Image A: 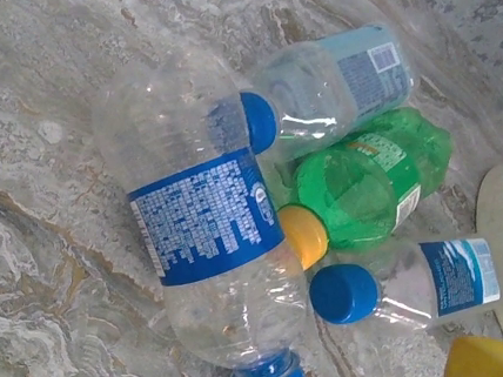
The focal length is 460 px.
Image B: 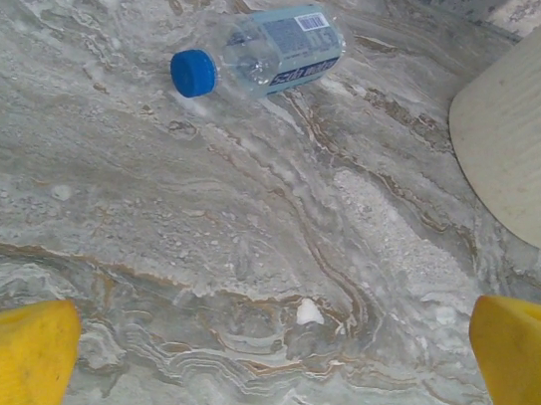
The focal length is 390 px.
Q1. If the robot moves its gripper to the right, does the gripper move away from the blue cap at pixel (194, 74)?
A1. Yes

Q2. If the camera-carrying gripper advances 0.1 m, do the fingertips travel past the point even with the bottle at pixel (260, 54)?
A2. No

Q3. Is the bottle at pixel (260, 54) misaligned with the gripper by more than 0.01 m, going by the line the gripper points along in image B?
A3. Yes

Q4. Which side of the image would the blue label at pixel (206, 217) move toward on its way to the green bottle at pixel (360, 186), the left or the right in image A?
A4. Right

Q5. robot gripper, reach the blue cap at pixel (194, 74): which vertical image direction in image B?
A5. Up

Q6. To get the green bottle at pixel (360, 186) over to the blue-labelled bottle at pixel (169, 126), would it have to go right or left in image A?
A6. Left

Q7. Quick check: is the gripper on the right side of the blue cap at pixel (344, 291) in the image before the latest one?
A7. No

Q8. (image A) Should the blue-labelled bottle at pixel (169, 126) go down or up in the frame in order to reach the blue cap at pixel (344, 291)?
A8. Down

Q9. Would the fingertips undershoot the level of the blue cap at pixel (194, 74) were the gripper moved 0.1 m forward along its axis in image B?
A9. Yes

